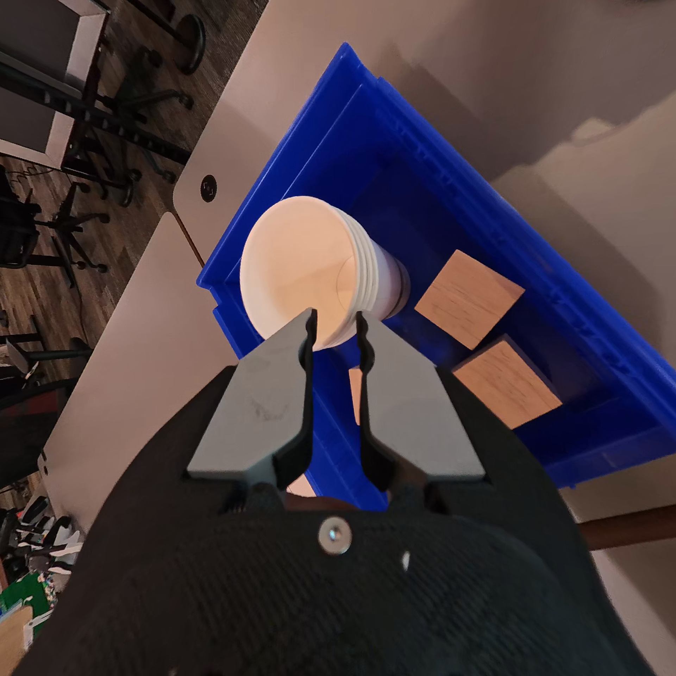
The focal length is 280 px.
1. Find the distance between the point at (506,162) and the camera. Roughly is fine.
About 9 inches from the camera.
2. How far is the point at (98,371) from me, looking through this camera? Roughly is fine.
Somewhere near 26 inches.
3. The point at (661,431) vs the point at (99,634), which is nearer the lens?
The point at (99,634) is closer to the camera.
4. Q: distance between the point at (506,162) and the point at (428,46)? Roughly is fine.
roughly 5 inches
5. So how far away from us is the point at (428,46) in this picture? Roughly is fine.
Looks like 9 inches.
6. Estimate depth: the point at (571,370). Roughly is fine.
That's 8 inches.
